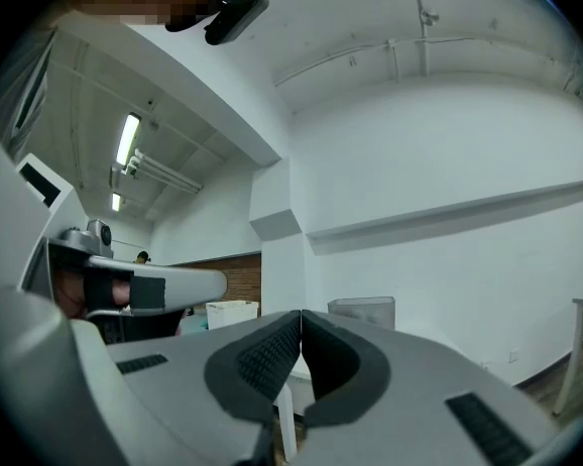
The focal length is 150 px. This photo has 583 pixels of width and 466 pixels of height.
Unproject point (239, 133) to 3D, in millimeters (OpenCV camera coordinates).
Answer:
(-376, -708, 960)

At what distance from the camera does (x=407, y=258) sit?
0.81 metres

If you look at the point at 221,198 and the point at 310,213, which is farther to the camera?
the point at 221,198

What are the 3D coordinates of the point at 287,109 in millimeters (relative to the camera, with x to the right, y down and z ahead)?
(-60, -1463, 1530)

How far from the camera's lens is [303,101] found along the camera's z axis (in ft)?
4.75

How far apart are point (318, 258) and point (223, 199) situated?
1.49 meters

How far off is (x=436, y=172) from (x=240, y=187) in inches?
73.78

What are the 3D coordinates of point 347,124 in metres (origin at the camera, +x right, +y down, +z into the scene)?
(0.490, -0.986, 1.160)

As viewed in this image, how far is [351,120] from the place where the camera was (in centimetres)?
115.1

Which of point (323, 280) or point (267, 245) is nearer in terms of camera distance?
point (323, 280)

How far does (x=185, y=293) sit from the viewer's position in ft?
0.29

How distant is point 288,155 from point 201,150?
177.0 cm

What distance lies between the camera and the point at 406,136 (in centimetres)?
84.4

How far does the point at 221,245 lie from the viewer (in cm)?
165.3

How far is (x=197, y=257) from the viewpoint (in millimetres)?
1906

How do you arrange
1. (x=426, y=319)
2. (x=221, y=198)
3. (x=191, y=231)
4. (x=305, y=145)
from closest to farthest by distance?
1. (x=426, y=319)
2. (x=305, y=145)
3. (x=221, y=198)
4. (x=191, y=231)

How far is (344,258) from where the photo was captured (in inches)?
40.91

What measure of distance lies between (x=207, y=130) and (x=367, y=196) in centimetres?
219.8

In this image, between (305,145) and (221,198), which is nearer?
(305,145)

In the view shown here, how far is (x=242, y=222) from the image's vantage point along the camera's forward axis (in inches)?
61.32

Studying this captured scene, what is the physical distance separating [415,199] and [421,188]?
0.09m

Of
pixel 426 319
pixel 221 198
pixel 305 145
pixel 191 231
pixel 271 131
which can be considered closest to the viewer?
pixel 426 319

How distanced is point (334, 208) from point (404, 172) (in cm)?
53.3
